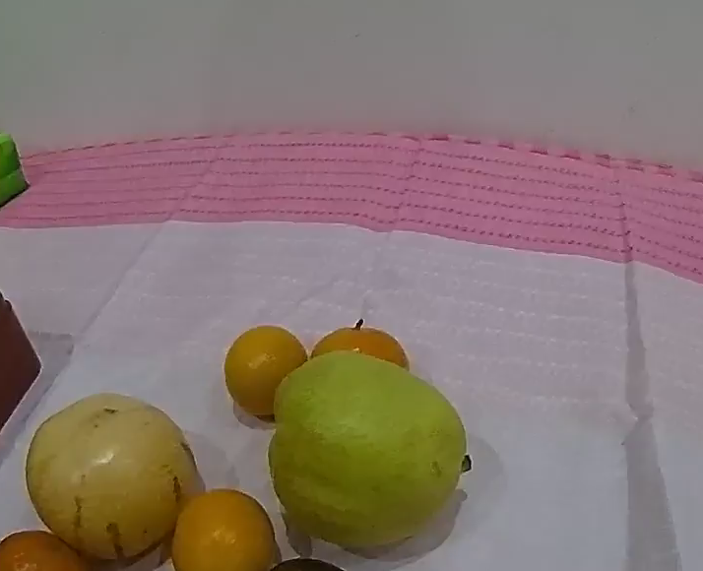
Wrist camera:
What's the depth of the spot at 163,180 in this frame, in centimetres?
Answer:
45.9 cm.
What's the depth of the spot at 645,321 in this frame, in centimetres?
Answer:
28.5 cm.
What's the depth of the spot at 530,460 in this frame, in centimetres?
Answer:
22.4 cm.
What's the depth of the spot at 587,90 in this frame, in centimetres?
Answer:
41.7 cm.
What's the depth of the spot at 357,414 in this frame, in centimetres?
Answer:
17.3 cm.
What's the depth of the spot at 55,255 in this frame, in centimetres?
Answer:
38.8 cm.
